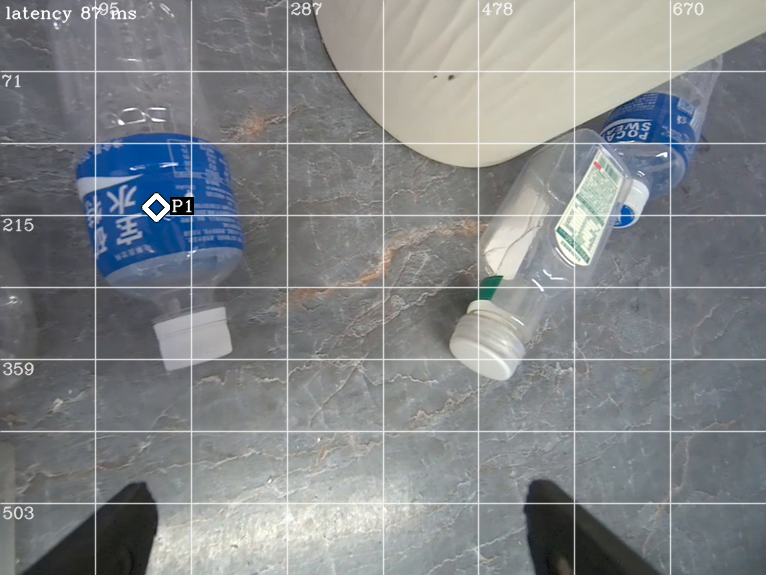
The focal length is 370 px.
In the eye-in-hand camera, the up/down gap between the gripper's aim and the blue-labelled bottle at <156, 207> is 5.0 cm up.
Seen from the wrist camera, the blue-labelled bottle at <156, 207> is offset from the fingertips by 6.6 cm left.
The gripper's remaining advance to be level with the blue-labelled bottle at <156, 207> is 8.3 cm.
